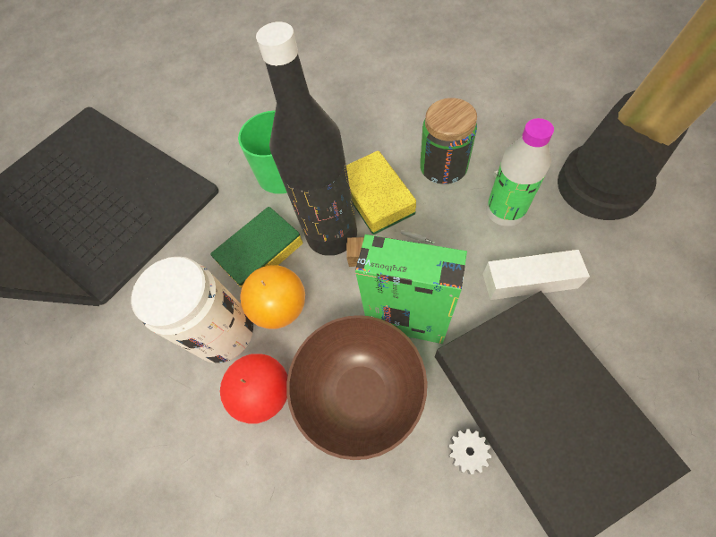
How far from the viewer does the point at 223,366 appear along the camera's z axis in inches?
20.05

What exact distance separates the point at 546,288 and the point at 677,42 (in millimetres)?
278

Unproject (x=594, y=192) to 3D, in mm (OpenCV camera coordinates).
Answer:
(317, -101, 533)

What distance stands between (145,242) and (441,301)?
0.456m

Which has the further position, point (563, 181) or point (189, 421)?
point (563, 181)

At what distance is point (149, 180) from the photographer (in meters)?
0.647

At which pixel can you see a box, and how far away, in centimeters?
[558,420], 41.3 centimeters

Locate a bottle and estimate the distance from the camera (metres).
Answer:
(307, 148), 0.389 metres

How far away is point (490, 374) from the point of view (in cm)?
43.9

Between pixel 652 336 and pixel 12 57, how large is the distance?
127.9cm

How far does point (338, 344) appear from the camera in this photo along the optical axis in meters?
0.484

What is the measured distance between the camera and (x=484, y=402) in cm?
42.7

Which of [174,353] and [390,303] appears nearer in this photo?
[390,303]

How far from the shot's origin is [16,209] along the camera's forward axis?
0.645 m

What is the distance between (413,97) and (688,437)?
60.6 centimetres

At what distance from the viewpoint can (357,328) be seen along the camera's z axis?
1.561 ft

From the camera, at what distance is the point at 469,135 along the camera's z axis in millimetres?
529

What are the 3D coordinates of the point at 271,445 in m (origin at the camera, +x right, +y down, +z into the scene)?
(-0.100, 0.205, 0.462)
